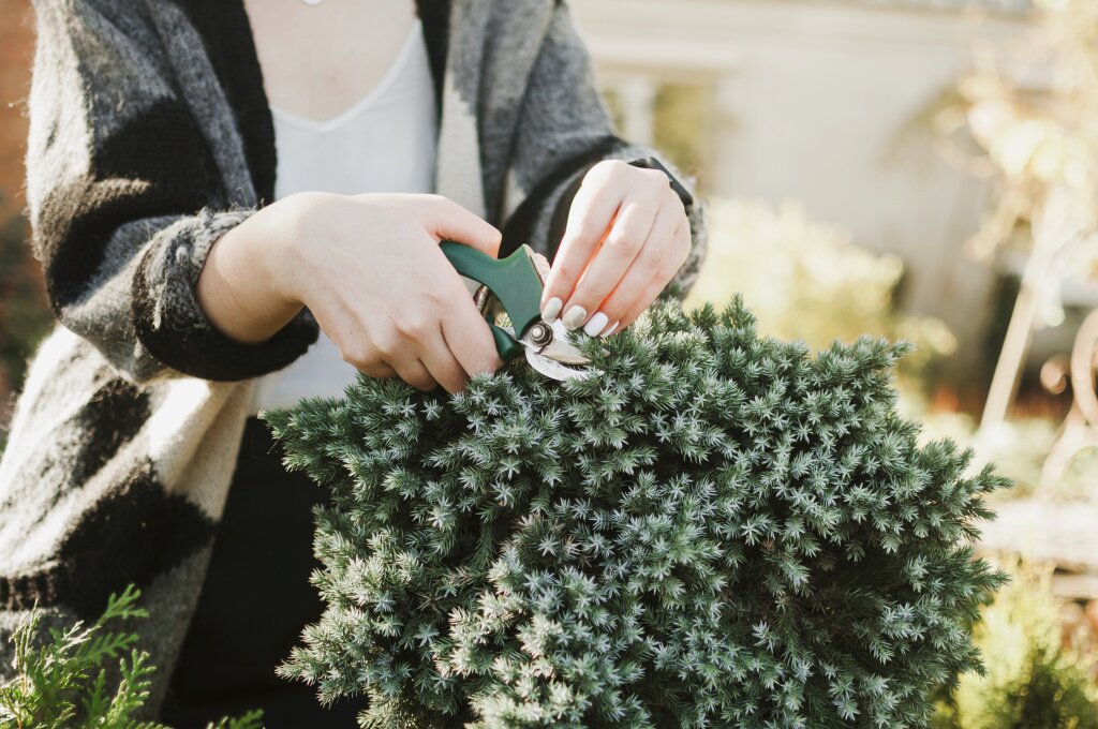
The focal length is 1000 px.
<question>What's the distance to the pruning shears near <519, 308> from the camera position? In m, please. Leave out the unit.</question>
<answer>0.486</answer>
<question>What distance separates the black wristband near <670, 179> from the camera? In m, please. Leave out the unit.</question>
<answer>0.594</answer>
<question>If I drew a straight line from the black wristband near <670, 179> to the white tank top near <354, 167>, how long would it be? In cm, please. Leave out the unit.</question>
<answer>22.5</answer>
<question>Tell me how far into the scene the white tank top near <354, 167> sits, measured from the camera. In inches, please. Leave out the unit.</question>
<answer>26.8</answer>
